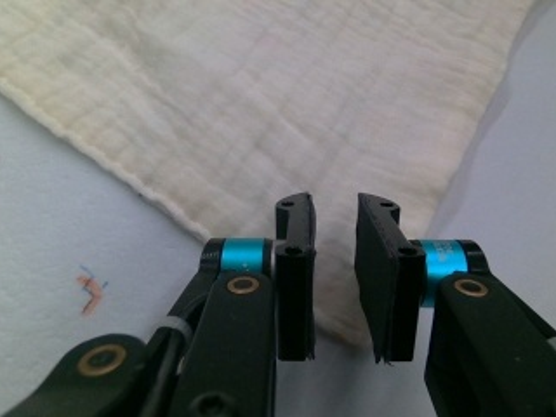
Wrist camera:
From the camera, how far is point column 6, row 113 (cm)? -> 12.6
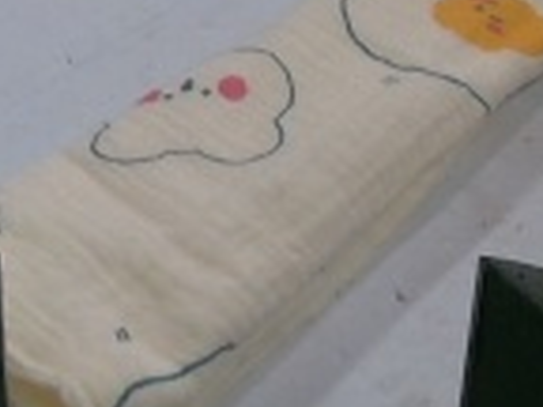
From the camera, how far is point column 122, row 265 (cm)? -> 17.3
